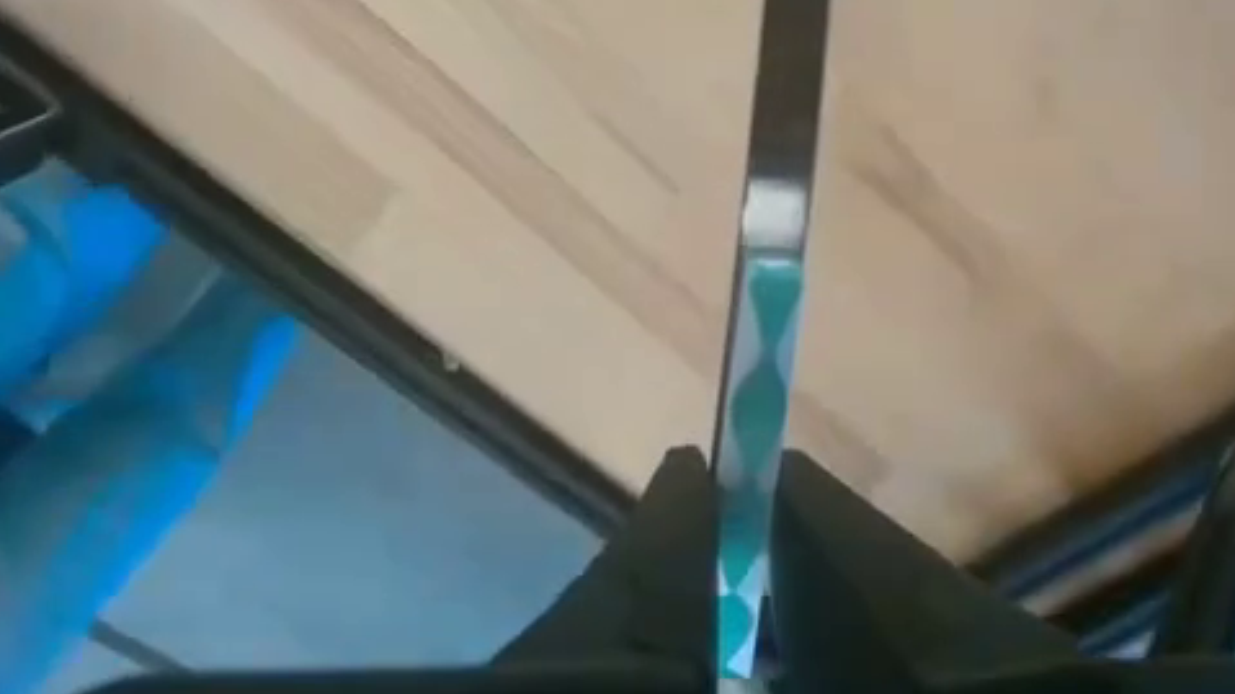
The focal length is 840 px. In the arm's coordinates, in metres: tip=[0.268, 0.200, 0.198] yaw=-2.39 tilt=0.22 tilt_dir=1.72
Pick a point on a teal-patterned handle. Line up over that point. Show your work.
Teal-patterned handle: pixel (754, 499)
Spot straight below the gripper: (771, 108)
Offset right in the image: about 0.000 m
Offset up in the image: about 0.009 m, ignoring height (the point only appears below the landing spot because of the viewpoint)
Image right, in the arm's axes = (cos(yaw), sin(yaw)) = (cos(-2.39), sin(-2.39)) = (-0.731, -0.683)
Image up, in the arm's axes = (-sin(yaw), cos(yaw)) = (0.683, -0.731)
Move = offset right * image right + offset up * image up = 0.000 * (-0.731, -0.683) + 0.009 * (0.683, -0.731) = (0.006, -0.007) m
New position = tip + move = (0.268, 0.200) + (0.006, -0.007) = (0.274, 0.193) m
Length of the move = sqrt(0.006^2 + (-0.007)^2) = 0.009 m
Lined up before the move (within 0.02 m)? 0.009 < 0.02, so yes
